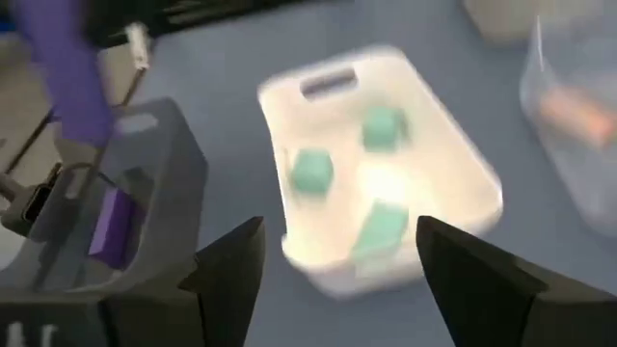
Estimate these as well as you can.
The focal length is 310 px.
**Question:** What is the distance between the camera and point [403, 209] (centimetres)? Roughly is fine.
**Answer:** 26

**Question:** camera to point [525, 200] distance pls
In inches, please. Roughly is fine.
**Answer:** 10

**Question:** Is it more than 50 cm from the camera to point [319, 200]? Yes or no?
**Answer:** No.

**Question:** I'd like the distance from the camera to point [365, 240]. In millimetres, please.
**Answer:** 245

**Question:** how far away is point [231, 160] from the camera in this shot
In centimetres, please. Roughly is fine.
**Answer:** 35

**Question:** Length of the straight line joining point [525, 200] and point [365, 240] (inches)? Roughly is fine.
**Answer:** 5

